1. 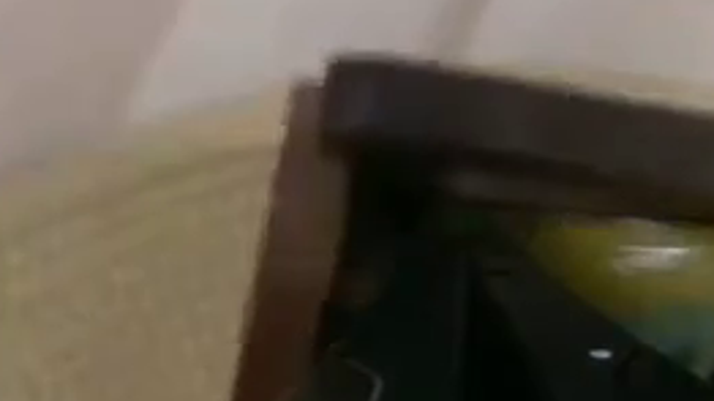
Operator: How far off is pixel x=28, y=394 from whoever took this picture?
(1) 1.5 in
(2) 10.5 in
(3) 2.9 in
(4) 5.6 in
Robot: 4
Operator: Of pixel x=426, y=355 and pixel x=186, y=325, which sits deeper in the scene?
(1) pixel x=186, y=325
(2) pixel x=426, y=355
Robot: 1
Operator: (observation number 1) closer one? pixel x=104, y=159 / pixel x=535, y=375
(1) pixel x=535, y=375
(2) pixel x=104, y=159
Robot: 1
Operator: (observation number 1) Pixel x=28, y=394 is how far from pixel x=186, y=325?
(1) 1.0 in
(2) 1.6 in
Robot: 1
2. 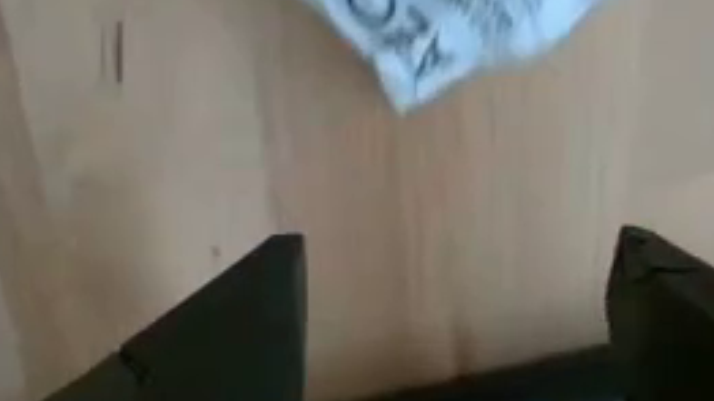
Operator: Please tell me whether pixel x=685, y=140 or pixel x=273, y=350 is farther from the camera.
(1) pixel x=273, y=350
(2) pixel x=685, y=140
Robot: 2
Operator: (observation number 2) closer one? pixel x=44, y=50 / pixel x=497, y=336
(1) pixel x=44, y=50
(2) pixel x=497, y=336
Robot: 1
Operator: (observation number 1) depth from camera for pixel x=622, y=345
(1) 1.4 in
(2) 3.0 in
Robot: 2
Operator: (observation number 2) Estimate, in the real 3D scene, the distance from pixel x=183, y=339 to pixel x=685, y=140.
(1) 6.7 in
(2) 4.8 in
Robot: 1
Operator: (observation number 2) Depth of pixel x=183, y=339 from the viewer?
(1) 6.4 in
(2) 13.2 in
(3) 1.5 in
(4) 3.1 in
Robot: 4
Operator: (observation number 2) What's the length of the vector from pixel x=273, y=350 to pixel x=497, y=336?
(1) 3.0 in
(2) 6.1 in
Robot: 2
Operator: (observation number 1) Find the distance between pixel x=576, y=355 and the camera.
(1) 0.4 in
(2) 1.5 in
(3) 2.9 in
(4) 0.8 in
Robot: 3
